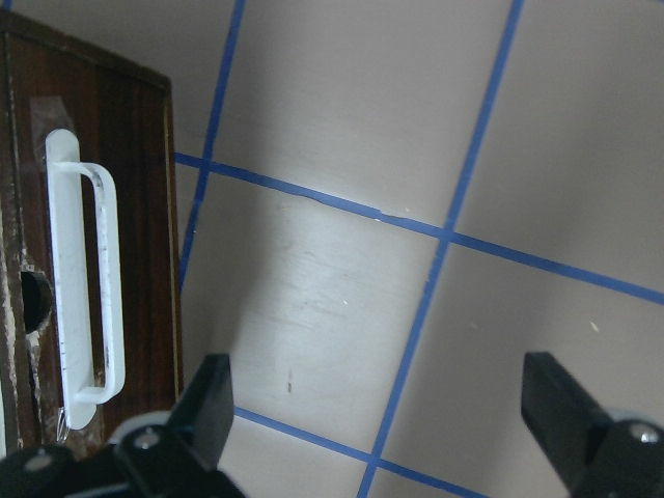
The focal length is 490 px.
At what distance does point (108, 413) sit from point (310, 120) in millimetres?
296

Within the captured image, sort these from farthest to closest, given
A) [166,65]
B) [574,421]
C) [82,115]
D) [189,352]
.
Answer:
[189,352]
[166,65]
[82,115]
[574,421]

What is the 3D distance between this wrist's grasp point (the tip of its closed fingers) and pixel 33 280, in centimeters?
24.7

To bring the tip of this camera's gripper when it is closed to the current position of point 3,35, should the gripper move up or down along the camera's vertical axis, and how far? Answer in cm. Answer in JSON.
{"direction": "up", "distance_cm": 15.8}

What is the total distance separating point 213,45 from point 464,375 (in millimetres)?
384

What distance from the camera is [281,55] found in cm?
43.8

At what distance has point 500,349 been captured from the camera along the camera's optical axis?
17.57 inches

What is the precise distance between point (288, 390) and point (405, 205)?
217mm

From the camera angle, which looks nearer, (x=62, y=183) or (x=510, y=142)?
(x=62, y=183)

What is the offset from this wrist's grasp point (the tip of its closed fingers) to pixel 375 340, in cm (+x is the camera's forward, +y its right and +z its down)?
(30.5, 2.2, 5.1)

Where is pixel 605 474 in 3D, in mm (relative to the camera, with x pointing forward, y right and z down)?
(81, 45, 38)

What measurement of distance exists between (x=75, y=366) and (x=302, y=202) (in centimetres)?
22.8

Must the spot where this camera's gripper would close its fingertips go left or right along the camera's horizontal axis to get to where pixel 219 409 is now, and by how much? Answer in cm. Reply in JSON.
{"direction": "left", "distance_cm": 4.4}

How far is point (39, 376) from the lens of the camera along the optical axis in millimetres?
303

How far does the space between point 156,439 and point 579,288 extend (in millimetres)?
412

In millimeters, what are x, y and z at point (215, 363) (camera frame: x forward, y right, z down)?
(137, -35, 33)

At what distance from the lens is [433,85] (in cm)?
42.2

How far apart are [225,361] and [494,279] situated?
34.3 cm

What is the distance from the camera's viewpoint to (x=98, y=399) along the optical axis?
32.7 cm

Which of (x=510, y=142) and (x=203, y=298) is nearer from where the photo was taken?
(x=510, y=142)

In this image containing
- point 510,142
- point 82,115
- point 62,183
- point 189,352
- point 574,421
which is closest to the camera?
point 574,421

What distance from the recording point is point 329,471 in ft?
1.614

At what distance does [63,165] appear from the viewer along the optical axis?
309 mm

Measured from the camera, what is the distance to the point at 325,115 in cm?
44.0

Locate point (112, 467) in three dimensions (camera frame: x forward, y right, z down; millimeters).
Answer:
(95, -45, 43)

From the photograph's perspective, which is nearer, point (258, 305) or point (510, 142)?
point (510, 142)

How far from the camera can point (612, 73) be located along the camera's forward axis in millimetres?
399
